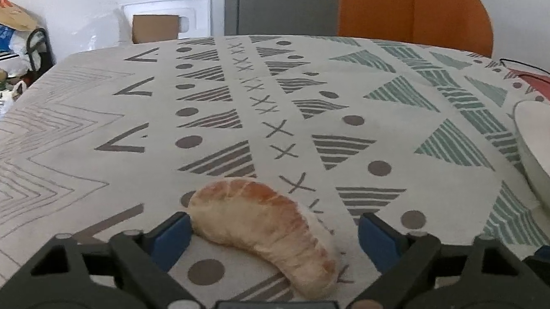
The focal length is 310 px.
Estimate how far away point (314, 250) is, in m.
0.142
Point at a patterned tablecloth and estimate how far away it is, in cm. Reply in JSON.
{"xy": [70, 123], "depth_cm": 22.9}
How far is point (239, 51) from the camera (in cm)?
35.7
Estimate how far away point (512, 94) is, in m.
0.350
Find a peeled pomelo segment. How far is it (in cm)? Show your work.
Position in the image: (267, 232)
Edge pixels: (255, 256), (289, 198)
Size in pixels = √((289 - 255)² + (256 - 198)²) = 67 px
Physical size ≈ 3.4 cm
Depth = focal length × physical size / size in pixels = 310 × 3.4 / 67 = 15.7 cm
